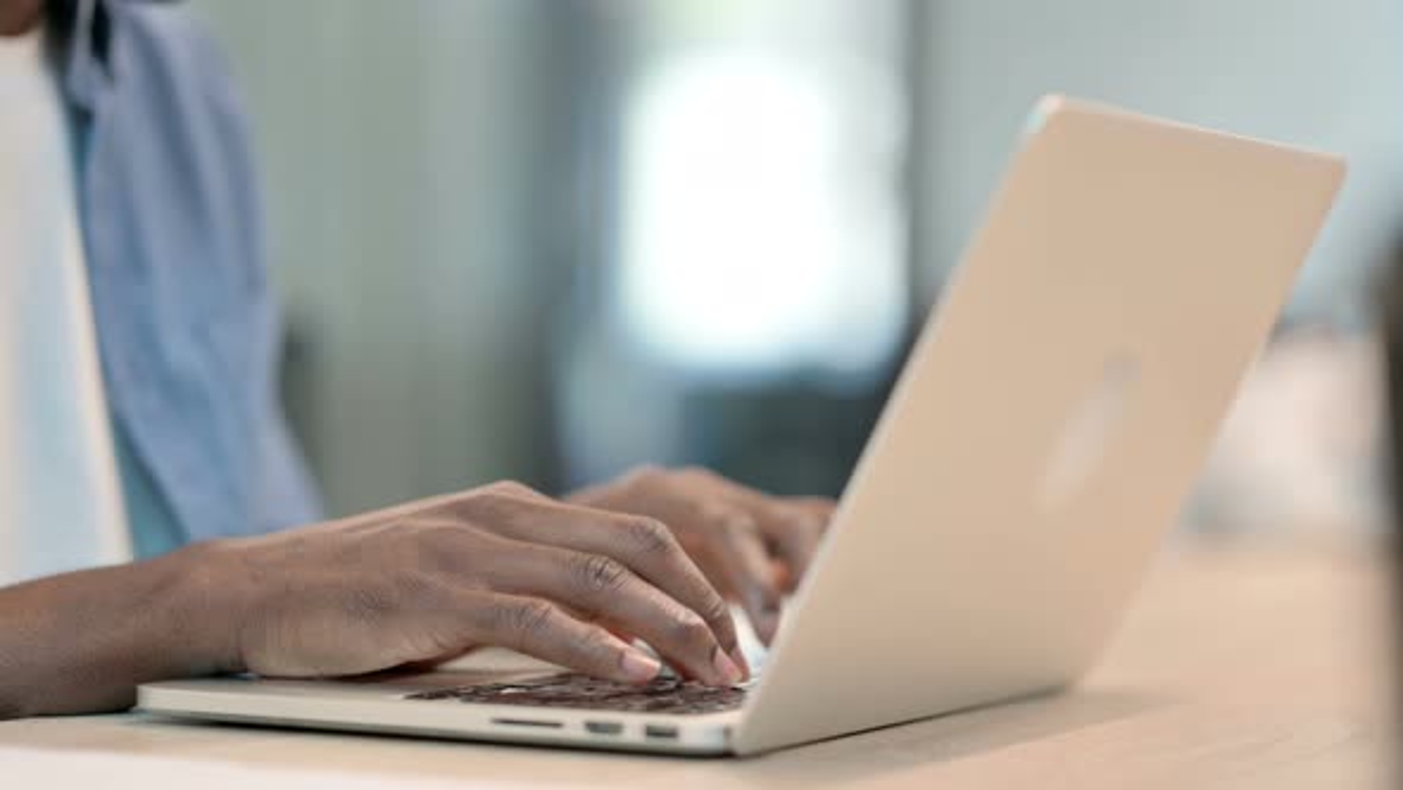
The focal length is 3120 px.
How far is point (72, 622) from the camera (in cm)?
111.5
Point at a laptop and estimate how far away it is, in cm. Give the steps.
Position in the image: (957, 469)
Edge pixels: (186, 717), (1337, 184)
Size in the image = √((1337 − 186)² + (717 − 184)²) = 1268 px
Real size ≈ 42.0 cm
Distance = focal length × real size ÷ size in the image = 3120 × 42.0 ÷ 1268 = 103.3 cm
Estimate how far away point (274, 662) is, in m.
1.10
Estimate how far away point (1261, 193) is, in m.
1.07
